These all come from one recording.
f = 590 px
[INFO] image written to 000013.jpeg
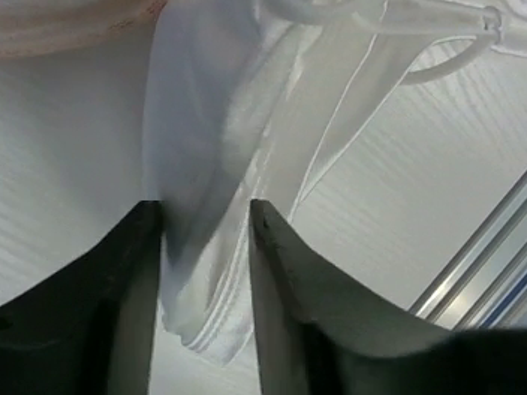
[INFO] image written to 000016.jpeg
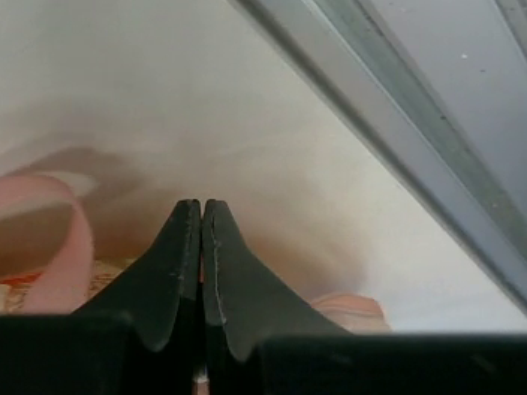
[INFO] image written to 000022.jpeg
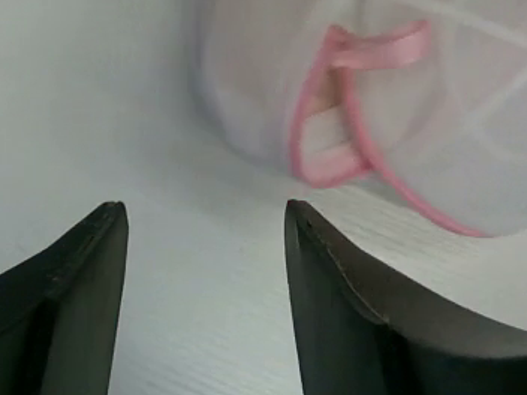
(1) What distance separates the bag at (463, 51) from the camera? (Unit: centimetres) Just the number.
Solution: 21.4
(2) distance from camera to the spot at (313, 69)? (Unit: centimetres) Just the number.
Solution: 20.4
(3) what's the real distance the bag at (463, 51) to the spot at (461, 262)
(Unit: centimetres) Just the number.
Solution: 14.0
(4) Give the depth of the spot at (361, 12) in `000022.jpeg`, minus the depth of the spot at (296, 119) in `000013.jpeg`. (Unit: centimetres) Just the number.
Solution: 3.0
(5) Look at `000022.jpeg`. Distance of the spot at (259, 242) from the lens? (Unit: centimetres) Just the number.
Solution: 31.4
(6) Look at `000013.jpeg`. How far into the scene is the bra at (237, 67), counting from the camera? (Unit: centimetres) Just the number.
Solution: 13.0
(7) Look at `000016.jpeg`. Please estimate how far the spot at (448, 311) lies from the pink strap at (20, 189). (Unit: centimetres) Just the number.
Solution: 19.2
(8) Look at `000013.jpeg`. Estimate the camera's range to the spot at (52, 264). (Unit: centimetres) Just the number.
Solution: 20.0
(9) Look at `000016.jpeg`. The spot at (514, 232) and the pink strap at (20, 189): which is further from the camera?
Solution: spot at (514, 232)
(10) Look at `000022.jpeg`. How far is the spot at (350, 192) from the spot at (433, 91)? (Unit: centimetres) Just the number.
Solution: 10.5
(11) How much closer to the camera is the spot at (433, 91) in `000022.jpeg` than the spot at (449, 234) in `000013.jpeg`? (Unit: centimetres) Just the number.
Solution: 9.8
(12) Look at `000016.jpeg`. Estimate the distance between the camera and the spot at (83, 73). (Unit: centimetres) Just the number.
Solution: 13.7
